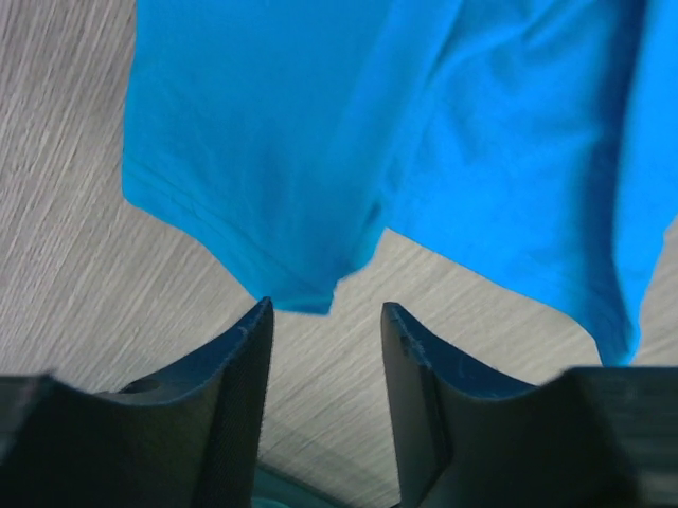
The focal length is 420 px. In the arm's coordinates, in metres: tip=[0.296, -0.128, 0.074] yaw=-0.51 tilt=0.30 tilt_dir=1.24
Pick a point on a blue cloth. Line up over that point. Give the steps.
Blue cloth: at (502, 131)
Spot straight below the gripper: (337, 233)
Offset right in the image ≈ 0.067 m
Offset up in the image ≈ 0.048 m
Image right, in the arm's axes = (cos(yaw), sin(yaw)) = (cos(-0.51), sin(-0.51)) = (0.873, -0.488)
Image up, in the arm's axes = (-sin(yaw), cos(yaw)) = (0.488, 0.873)
Move = offset right × image right + offset up × image up = 0.067 × (0.873, -0.488) + 0.048 × (0.488, 0.873) = (0.082, 0.009) m
New position = tip + move = (0.296, -0.128) + (0.082, 0.009) = (0.378, -0.119) m
Length of the move = √(0.082² + 0.009²) = 0.082 m
Already lined up (within 0.02 m)? 0.082 ≥ 0.02, so no
